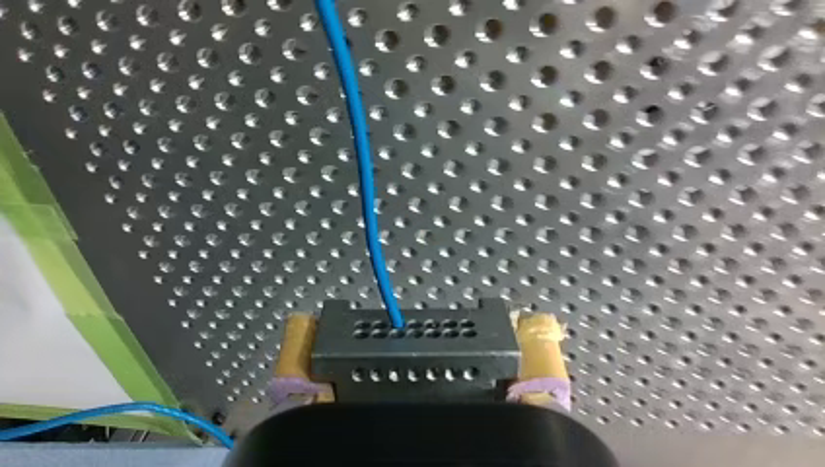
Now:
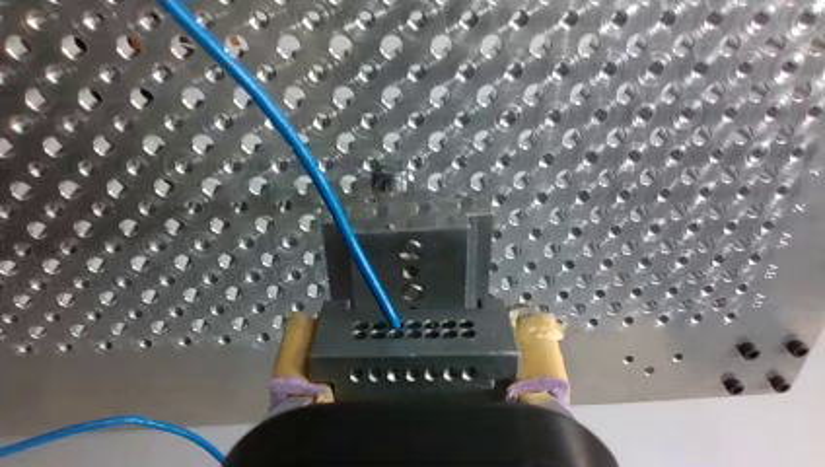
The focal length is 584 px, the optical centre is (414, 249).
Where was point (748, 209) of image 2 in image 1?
out of view
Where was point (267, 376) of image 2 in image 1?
out of view
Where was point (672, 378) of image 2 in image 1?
out of view
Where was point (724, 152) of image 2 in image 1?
out of view
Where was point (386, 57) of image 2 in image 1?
out of view
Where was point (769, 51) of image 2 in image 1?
out of view
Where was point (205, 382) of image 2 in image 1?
out of view
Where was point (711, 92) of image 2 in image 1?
out of view
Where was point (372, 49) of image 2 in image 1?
out of view
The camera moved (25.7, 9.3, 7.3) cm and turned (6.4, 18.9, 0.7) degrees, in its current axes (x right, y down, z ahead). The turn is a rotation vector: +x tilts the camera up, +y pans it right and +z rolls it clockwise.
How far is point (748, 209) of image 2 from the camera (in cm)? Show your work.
Same point in image 1: out of view, so can't triangulate
Depth ≈ 29.1 cm
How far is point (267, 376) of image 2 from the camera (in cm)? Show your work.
Same point in image 1: out of view, so can't triangulate
Depth ≈ 32.9 cm
